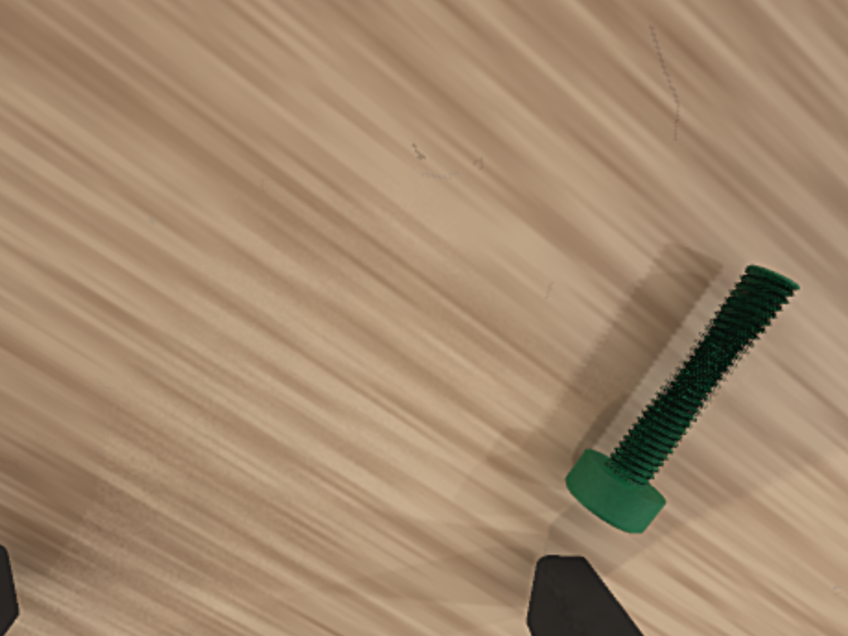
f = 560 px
### wrist view, how much up or down to line the jaws with the bolt near (675, 410)?
Up 38 millimeters

### Which way should you move, and how far in each direction, so you point directly at the point at (264, 404)?
Left 1 millimeter, then up 35 millimeters

### what correction lines the end effector up with the point at (198, 260)? horizontal and vertical
Left 11 millimeters, then up 61 millimeters

